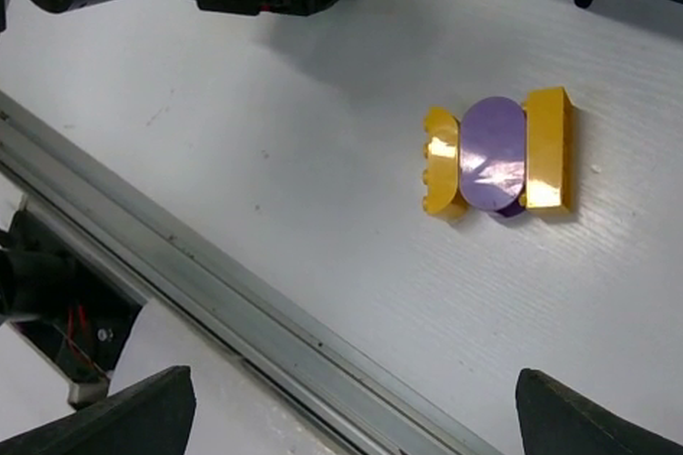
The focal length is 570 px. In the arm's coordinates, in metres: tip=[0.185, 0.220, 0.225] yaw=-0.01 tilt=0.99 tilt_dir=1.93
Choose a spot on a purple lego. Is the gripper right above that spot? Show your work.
Purple lego: pixel (491, 153)
Going straight down, the gripper lands at: (541, 349)
Error right in the image ≈ -0.018 m
Error up in the image ≈ 0.108 m
Image right, in the arm's axes = (cos(yaw), sin(yaw)) = (cos(-0.01), sin(-0.01)) = (1.000, -0.010)
Image up, in the arm's axes = (-sin(yaw), cos(yaw)) = (0.010, 1.000)
Move = error right × image right + error up × image up = -0.018 × (1.000, -0.010) + 0.108 × (0.010, 1.000) = (-0.017, 0.108) m
Target = tip + move = (0.185, 0.220) + (-0.017, 0.108) = (0.168, 0.328) m
Distance to move = √((-0.017)² + 0.108²) = 0.109 m
Lined up (within 0.02 m)? 0.109 ≥ 0.02, so no
